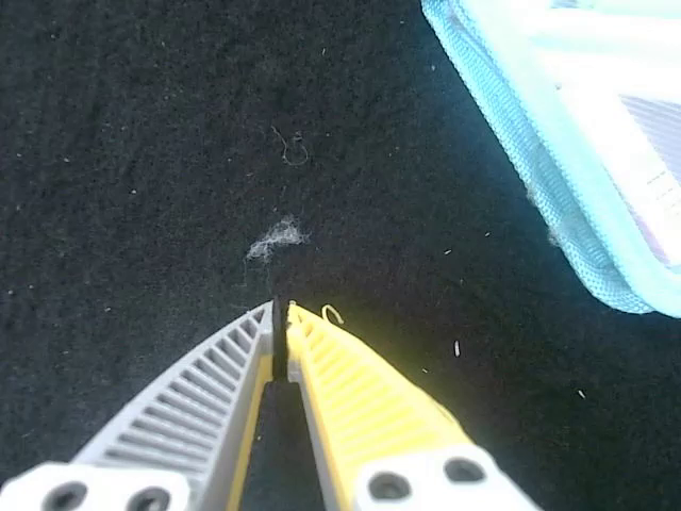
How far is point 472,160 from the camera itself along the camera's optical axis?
7.43 inches

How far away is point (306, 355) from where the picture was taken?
12.1 centimetres

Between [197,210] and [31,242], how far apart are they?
6.0cm

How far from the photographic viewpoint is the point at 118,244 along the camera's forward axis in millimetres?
178

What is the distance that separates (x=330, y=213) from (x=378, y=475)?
117mm

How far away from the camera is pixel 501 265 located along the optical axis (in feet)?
0.604

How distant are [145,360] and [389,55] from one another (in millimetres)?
148

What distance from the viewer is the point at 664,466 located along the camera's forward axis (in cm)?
17.8

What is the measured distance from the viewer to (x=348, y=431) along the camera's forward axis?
0.305ft

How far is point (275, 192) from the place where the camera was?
18.3 cm

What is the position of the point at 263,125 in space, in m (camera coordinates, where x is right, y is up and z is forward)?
(-0.025, 0.048, 0.186)

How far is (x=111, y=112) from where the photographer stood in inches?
7.26

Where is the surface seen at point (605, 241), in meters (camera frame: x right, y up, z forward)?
(0.085, 0.002, 0.149)

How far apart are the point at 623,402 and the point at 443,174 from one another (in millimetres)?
108

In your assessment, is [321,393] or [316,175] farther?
[316,175]

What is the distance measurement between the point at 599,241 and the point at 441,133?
0.069 metres

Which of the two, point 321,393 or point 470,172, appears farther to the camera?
point 470,172

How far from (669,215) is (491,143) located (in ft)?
0.216

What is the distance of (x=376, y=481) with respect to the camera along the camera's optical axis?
7.7 cm

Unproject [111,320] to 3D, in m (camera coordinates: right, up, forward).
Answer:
(-0.078, -0.026, 0.174)
